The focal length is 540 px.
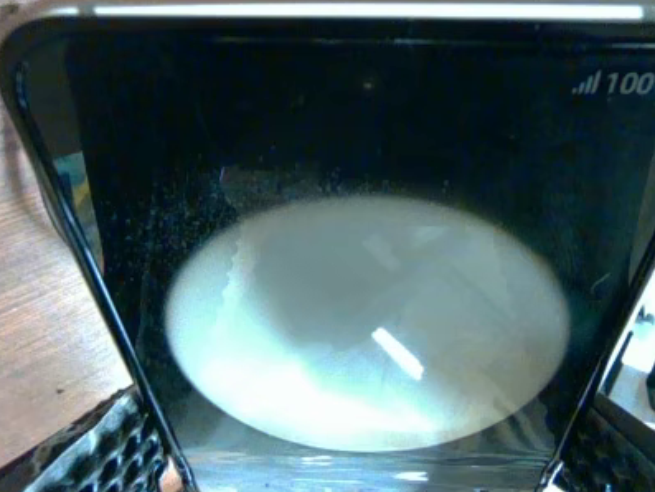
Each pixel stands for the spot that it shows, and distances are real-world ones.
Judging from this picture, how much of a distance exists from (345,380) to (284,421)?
0.015 metres

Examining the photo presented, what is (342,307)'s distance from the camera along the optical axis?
73 mm

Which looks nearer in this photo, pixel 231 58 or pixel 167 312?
pixel 231 58

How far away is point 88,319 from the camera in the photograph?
0.946 ft

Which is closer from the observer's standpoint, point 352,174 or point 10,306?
point 352,174

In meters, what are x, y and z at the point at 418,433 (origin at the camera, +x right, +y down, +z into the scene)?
(0.015, 0.032, 0.091)

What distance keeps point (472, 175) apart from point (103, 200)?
0.140 ft

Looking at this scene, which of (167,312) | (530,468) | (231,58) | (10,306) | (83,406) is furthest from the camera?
(83,406)

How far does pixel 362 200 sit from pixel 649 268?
3.7 cm

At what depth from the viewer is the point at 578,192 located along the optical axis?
0.192 ft

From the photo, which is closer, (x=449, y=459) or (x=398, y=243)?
(x=398, y=243)

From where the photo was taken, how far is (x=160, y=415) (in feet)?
0.295

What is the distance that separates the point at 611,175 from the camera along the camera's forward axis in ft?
0.187

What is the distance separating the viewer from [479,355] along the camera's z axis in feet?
0.253

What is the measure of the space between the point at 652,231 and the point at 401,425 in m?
0.050

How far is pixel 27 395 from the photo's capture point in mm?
285

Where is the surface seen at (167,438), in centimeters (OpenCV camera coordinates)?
(-2.7, 3.3, 9.5)

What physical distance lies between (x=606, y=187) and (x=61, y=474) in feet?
0.238

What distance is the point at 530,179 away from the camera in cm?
5.8

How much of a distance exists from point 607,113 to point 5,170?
0.749 feet

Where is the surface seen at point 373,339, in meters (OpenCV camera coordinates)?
(0.007, 0.013, 0.076)

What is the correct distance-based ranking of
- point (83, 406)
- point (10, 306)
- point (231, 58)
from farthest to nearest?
point (83, 406)
point (10, 306)
point (231, 58)

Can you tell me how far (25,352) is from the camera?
0.271 m
